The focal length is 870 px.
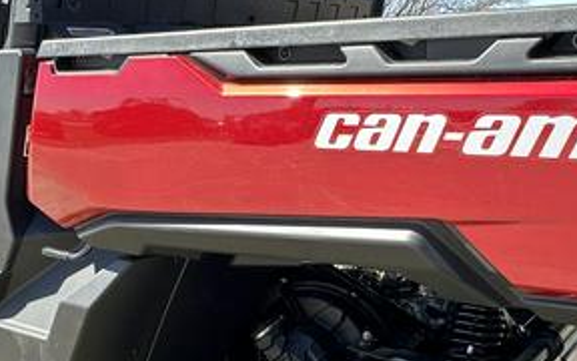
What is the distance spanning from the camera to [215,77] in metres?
1.90

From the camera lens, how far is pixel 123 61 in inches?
83.2

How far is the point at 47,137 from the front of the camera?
7.34 ft

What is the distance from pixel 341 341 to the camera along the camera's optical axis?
252cm

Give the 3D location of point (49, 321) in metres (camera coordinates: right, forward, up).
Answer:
(-0.66, 2.32, -0.39)

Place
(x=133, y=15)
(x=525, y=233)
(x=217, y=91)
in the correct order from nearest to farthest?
1. (x=525, y=233)
2. (x=217, y=91)
3. (x=133, y=15)

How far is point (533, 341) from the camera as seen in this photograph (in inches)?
97.5

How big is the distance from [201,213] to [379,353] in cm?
73

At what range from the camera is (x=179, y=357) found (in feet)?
8.20

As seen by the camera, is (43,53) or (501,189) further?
(43,53)

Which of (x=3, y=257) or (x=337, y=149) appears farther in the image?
(x=3, y=257)

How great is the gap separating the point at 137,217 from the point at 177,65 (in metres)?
0.38

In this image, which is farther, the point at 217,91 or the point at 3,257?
the point at 3,257

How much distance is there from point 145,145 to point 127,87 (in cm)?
15

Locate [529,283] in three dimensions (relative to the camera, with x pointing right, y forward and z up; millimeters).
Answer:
(434, 1607, -189)

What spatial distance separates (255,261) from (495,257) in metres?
0.66

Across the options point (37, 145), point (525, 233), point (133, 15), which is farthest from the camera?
point (133, 15)

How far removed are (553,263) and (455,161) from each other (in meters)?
0.25

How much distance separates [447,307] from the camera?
275 centimetres

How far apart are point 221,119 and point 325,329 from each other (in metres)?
0.91

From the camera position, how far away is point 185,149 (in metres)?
1.95

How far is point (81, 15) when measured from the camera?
8.57ft

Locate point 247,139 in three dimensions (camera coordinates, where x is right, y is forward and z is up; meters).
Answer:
(-0.09, 1.86, 0.09)
